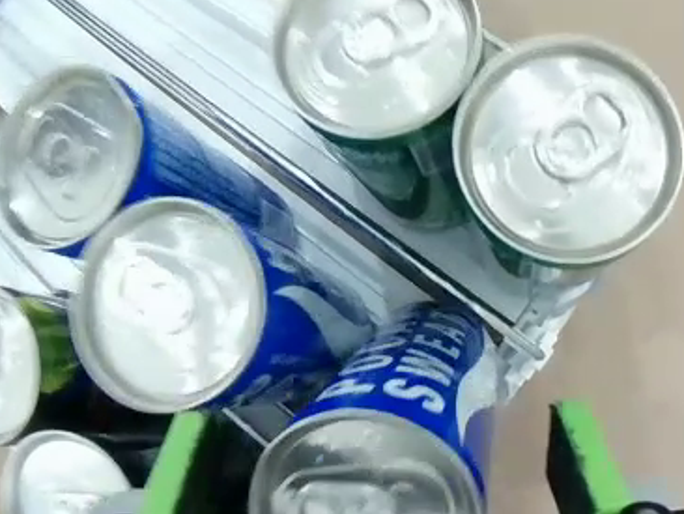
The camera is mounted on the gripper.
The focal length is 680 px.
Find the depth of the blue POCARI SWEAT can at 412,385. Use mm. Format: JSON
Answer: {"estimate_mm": 160}
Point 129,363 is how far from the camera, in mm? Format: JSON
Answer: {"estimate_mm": 159}
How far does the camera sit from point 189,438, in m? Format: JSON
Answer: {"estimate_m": 0.146}
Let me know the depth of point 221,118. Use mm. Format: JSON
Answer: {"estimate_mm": 314}
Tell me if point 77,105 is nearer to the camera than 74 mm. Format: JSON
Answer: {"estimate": false}
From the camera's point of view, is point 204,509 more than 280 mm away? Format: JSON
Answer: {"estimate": false}
